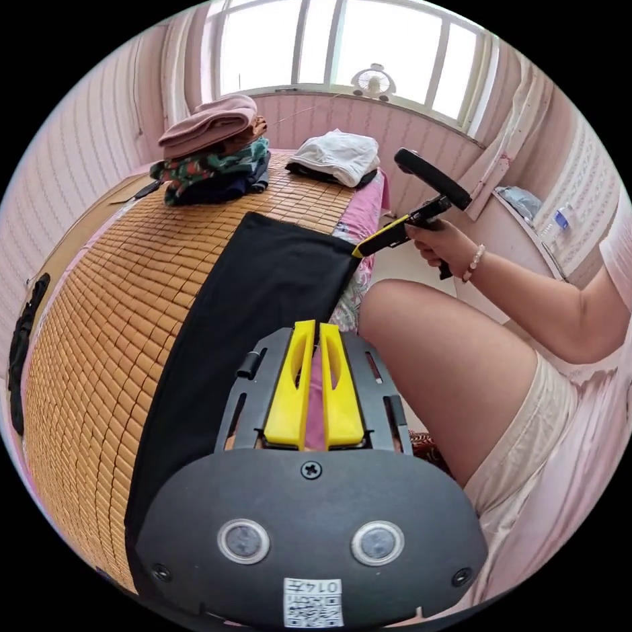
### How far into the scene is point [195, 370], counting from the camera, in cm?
24.0

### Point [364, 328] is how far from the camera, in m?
0.317

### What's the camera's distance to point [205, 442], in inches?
7.5

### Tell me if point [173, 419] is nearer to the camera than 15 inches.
yes

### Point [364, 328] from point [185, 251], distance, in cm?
42.6

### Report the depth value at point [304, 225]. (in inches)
17.1

